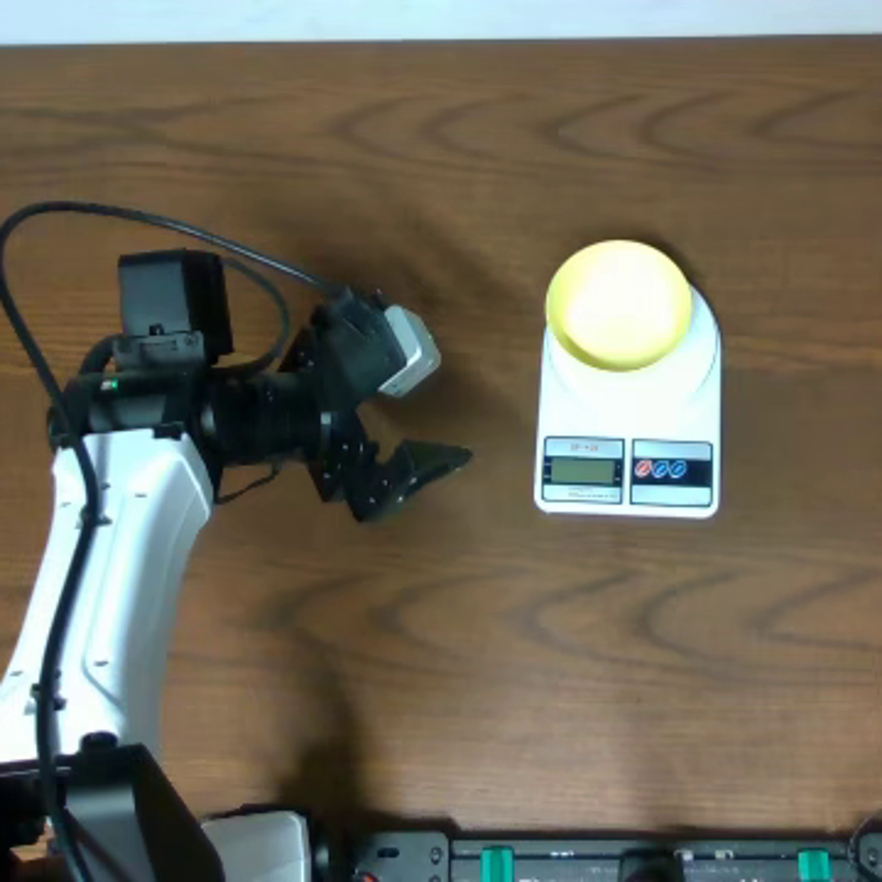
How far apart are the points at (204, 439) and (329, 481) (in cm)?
14.2
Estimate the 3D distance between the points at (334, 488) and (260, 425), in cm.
6.9
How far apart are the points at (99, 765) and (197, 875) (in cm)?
7.8
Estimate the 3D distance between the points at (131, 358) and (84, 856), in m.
0.298
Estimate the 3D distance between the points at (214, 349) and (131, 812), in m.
0.312
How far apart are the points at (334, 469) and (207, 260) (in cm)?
14.9
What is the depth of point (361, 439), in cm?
68.5
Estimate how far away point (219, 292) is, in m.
0.658
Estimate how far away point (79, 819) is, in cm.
40.6
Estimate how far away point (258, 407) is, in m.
0.665
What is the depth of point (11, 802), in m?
0.441
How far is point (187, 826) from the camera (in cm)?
45.5
